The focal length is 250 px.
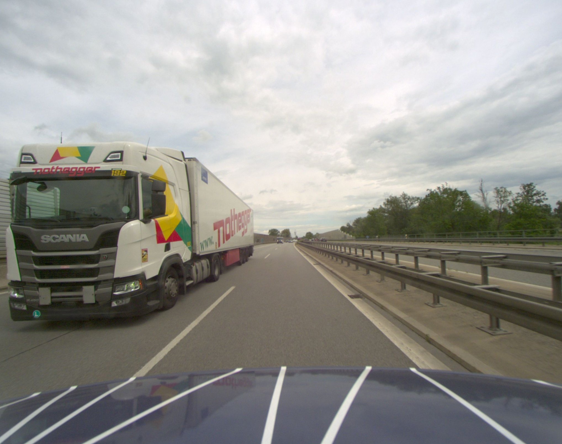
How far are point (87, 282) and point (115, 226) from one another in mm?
1165

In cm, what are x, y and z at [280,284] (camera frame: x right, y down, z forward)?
(-5, 226, 883)

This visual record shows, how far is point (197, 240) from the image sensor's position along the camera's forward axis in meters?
7.42

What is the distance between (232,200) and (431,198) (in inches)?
2279

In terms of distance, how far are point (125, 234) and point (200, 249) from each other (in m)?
3.13

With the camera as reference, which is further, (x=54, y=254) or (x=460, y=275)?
(x=460, y=275)

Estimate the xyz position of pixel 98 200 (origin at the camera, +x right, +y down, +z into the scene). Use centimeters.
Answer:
(-464, -53, 648)

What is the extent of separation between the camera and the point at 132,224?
15.6 feet

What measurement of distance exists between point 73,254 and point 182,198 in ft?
8.93

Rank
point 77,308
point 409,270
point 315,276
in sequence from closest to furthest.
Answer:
1. point 77,308
2. point 409,270
3. point 315,276

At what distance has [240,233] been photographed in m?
14.5

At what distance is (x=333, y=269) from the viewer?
1187cm

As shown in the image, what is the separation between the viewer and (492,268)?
491cm

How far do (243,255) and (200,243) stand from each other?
818 centimetres

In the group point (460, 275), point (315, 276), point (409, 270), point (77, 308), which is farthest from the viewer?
point (315, 276)

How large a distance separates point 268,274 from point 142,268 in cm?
734

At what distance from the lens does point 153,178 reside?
5370 mm

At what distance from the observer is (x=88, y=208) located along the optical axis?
621cm

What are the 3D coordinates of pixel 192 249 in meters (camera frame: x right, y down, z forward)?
(-2.57, 0.80, 7.20)

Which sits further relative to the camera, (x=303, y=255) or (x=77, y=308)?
(x=303, y=255)

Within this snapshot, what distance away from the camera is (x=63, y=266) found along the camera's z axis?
4613mm

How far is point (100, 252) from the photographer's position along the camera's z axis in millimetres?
4447
